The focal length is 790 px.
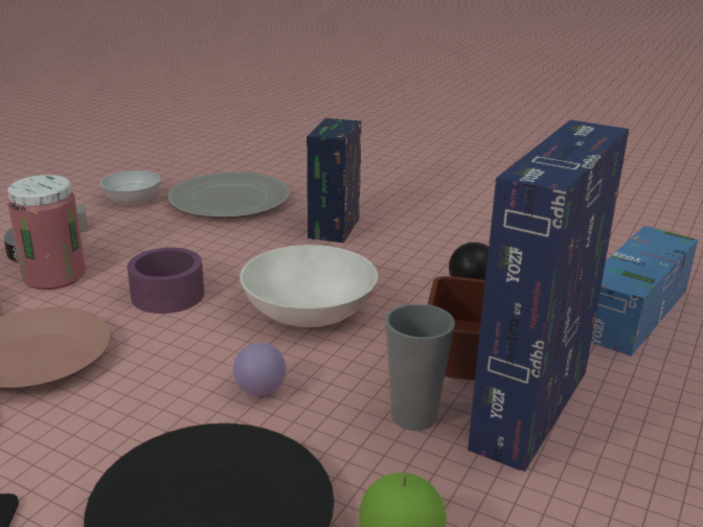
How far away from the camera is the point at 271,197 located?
1.332m

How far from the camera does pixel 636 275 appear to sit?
94.9 cm

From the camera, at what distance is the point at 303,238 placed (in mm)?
1207

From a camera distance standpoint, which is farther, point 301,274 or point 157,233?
point 157,233

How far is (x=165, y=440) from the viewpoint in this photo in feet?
2.470

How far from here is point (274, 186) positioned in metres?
1.370

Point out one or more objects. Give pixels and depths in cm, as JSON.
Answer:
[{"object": "ball", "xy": [258, 369], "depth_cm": 81.5}, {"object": "plate", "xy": [228, 193], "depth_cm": 135.7}, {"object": "bowl", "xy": [131, 183], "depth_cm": 135.7}]

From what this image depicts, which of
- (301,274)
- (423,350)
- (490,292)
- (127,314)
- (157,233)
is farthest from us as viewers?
(157,233)

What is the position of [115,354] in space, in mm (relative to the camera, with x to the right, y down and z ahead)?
(-275, 107, 913)

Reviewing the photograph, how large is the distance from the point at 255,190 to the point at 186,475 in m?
0.719

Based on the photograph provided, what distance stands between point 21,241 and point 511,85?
1.408 meters

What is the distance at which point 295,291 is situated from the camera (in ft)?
3.435

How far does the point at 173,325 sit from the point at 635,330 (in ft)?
1.788

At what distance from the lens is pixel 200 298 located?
102.8 cm

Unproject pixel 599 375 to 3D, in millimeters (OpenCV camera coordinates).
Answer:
(275, 125, 897)

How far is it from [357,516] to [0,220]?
2.788 ft

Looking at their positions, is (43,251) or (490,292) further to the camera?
(43,251)

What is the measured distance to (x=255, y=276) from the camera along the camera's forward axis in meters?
1.022
